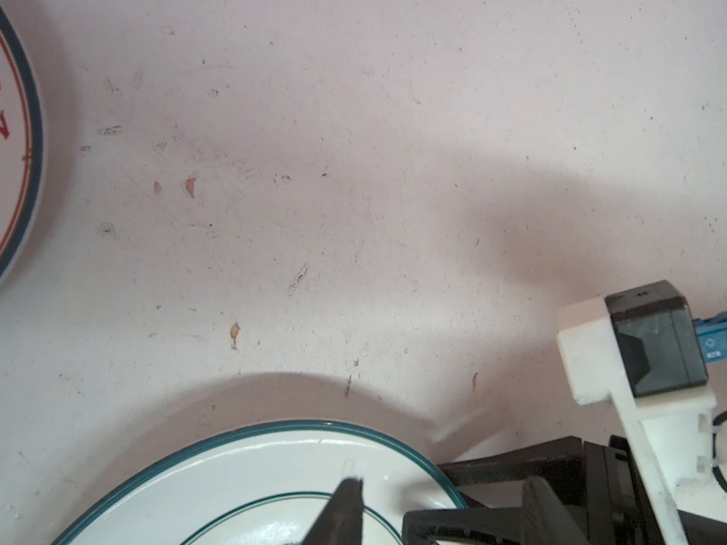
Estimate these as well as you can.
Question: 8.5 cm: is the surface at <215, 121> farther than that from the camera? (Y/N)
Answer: Y

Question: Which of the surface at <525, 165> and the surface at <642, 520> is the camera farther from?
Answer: the surface at <525, 165>

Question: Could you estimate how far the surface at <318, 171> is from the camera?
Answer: 21.1 cm

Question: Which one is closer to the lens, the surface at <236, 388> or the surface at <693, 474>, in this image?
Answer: the surface at <693, 474>

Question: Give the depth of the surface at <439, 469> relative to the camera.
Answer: 20.9 cm

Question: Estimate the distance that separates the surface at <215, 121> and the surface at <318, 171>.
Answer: 4.8 cm

